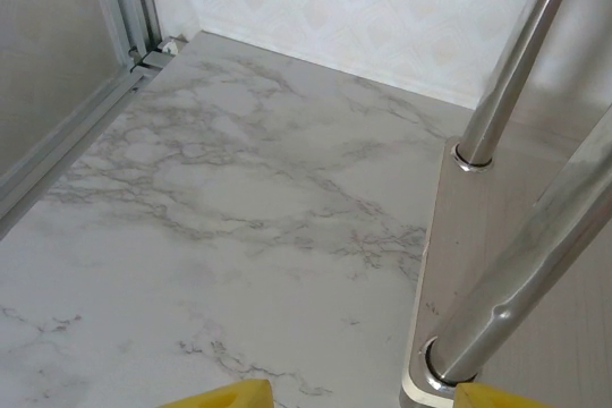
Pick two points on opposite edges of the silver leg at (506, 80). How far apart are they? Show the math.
Actual span ≈ 1.9 cm
Opposite edges: (493, 74), (522, 87)
Span in the image = √((522 - 493)² + (87 - 74)²) = 32 px
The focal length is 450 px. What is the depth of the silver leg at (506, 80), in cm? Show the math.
Depth = focal length × actual span / span in the image = 450 × 1.9 / 32 = 26.7 cm
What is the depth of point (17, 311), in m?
0.268
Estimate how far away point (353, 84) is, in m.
0.451
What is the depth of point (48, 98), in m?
0.395
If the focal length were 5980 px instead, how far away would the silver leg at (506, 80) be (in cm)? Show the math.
Depth = focal length × actual span / span in the image = 5980 × 1.9 / 32 = 355.1 cm
